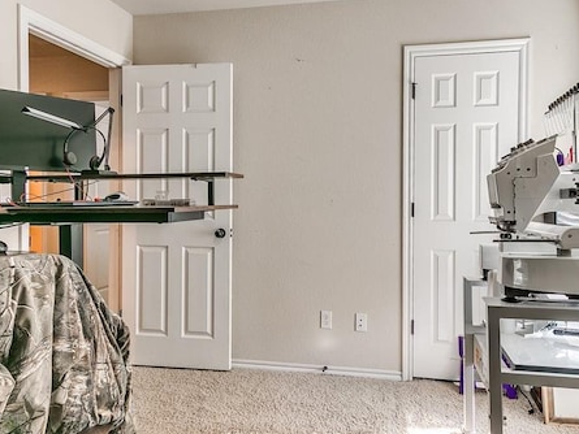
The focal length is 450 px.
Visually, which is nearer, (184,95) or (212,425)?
(212,425)

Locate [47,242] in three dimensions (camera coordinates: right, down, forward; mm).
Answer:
(-2481, 257, 4628)

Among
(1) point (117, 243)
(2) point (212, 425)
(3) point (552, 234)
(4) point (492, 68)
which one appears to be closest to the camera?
(3) point (552, 234)

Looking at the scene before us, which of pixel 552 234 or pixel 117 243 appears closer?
pixel 552 234

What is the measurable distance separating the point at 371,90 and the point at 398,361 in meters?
1.78

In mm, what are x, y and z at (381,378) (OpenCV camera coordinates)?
(594, 1041, 2923)

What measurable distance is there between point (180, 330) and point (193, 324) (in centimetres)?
10

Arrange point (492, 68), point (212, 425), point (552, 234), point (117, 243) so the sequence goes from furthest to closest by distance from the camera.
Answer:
point (117, 243) > point (492, 68) > point (212, 425) > point (552, 234)

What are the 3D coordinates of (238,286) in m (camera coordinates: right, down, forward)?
(-0.35, 0.48, 3.13)

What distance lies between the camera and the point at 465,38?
9.15ft

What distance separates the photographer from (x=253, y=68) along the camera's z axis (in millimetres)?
3065

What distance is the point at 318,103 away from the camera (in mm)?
2988

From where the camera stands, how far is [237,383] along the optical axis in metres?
2.85

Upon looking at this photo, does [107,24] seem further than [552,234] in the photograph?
Yes

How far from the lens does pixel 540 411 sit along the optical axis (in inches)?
94.6

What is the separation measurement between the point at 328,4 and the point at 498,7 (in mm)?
1063

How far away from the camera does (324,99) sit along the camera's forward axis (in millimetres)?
2979

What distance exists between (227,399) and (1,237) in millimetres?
1478

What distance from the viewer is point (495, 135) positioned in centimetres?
277

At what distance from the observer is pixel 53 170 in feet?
7.10

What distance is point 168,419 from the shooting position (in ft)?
7.83

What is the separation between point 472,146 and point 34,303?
8.48ft

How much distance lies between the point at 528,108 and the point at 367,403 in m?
2.00
